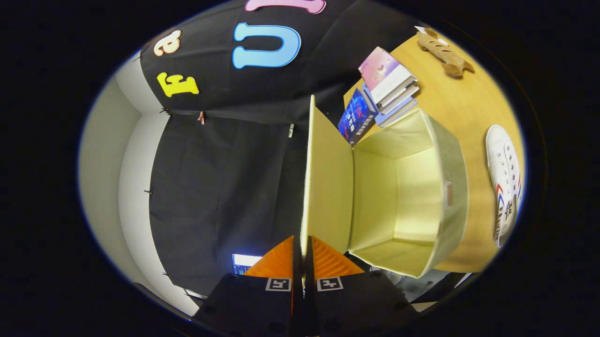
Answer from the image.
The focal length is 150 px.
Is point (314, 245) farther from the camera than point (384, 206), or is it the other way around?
point (384, 206)
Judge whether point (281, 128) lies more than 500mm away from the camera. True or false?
true
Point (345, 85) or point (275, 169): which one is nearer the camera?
point (345, 85)
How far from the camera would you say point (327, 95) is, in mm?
806mm
